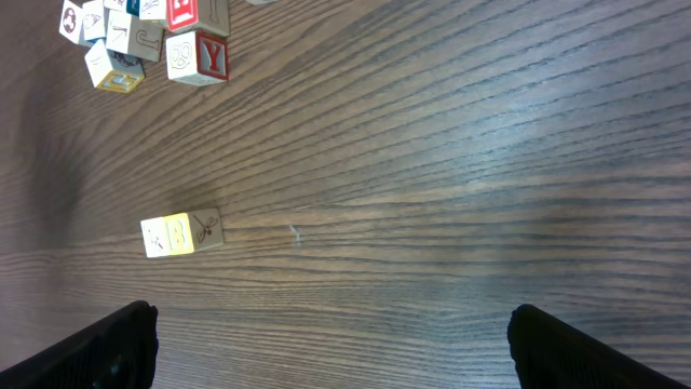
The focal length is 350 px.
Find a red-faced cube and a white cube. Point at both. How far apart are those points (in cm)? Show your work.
Red-faced cube: at (195, 49), depth ≈ 23.8 cm
White cube: at (116, 71), depth ≈ 28.9 cm
Gap across the image ≈ 8.8 cm
Depth gap = 28.9 − 23.8 = 5.1 cm
Distance = √(gap across the image² + depth gap²) = √(8.8² + 5.1²) = 10.2 cm
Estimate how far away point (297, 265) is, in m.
0.251
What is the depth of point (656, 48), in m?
0.151
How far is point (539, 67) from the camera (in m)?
0.172
